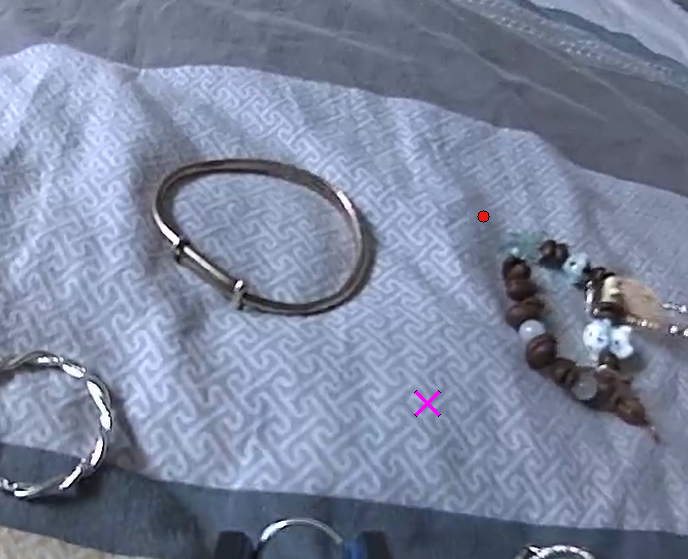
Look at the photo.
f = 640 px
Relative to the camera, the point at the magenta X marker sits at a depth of 166 mm.
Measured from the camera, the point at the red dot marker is 234 mm away.
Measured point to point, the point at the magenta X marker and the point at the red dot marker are 94 mm apart.
